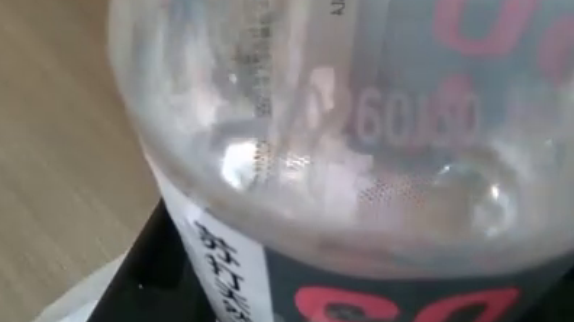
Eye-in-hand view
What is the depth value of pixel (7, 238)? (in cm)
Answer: Depth: 33.3 cm.
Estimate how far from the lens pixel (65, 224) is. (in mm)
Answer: It's roughly 351 mm from the lens.
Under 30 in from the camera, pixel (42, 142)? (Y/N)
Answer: Y
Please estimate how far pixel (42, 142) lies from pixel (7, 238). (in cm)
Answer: Just about 8.8 cm.
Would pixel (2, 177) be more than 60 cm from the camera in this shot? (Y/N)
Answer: N
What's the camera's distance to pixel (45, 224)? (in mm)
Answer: That's 347 mm.
